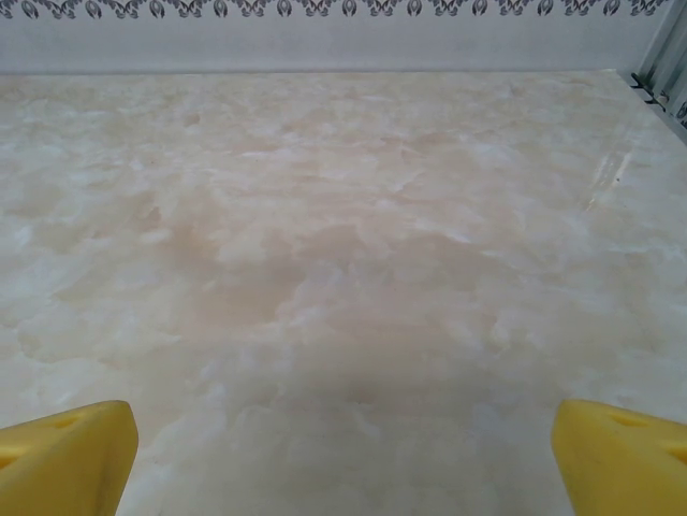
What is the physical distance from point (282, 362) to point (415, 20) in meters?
0.355

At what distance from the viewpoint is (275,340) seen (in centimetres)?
19.9

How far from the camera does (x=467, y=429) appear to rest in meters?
0.170

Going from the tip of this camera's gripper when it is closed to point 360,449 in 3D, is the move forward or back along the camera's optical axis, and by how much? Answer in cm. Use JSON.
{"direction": "forward", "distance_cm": 7.2}

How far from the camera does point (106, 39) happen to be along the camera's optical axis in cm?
40.7

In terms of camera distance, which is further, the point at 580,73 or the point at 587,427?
the point at 580,73

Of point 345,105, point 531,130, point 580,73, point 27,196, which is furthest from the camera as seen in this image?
point 580,73

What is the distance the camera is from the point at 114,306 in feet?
0.699

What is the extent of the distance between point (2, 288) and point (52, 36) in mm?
315

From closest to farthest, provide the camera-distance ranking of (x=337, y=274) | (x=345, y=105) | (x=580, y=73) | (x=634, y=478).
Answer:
(x=634, y=478)
(x=337, y=274)
(x=345, y=105)
(x=580, y=73)

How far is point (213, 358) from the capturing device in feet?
0.632

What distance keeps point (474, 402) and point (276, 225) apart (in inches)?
5.75

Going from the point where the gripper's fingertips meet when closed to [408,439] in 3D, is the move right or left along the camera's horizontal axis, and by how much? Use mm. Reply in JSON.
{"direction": "right", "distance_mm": 25}

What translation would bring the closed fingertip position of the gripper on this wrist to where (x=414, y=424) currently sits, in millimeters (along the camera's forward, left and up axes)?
(78, -28, -30)

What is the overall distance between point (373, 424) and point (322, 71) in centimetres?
35.6

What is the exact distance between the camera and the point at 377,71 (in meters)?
0.423

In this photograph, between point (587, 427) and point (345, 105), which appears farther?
point (345, 105)

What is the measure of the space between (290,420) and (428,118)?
0.841ft

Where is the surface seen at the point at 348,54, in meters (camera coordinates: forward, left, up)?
(0.417, -0.005, 0.206)

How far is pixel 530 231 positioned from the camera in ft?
0.809

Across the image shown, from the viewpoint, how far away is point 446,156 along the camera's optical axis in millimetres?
298

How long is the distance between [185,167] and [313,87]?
0.144m

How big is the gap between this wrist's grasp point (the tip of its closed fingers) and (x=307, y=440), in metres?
0.084

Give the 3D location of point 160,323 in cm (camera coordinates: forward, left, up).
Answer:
(20.6, 9.0, -3.0)

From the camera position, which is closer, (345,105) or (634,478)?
(634,478)

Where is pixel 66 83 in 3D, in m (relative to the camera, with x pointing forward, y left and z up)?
(0.383, 0.254, 0.164)

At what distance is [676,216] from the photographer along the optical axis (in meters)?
0.254
